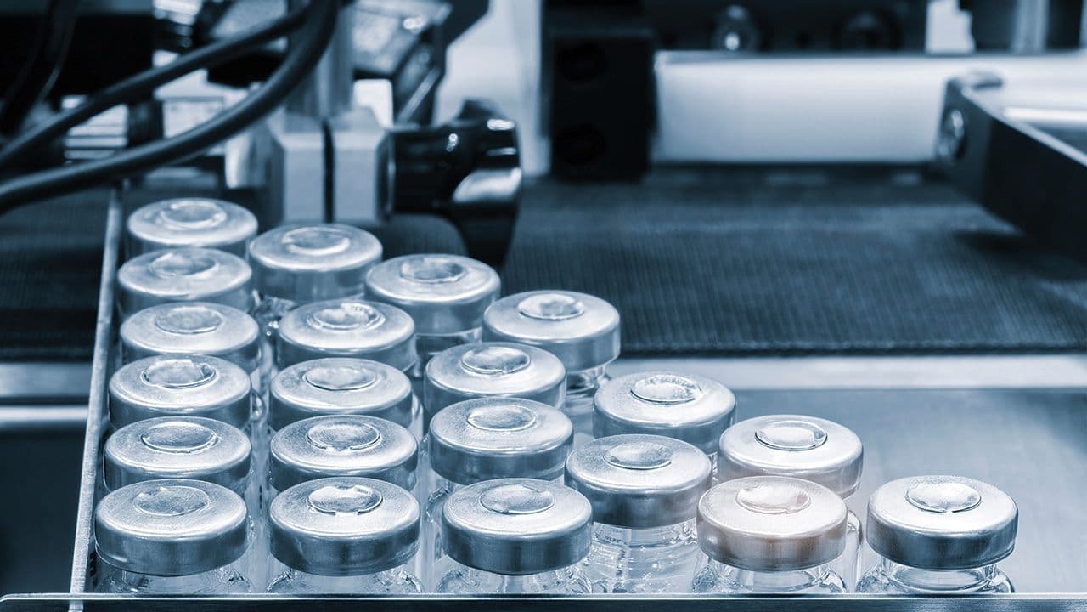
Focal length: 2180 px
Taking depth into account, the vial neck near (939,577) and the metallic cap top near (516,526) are 6.0 cm apart.
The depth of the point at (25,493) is 40.3 cm.
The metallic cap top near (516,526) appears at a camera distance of 29.7 cm.
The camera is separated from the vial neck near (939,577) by 30.5 cm.
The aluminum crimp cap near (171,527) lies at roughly 29.5 cm from the camera.
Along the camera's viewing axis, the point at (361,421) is 32.5 cm out.
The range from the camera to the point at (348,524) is 29.6 cm.
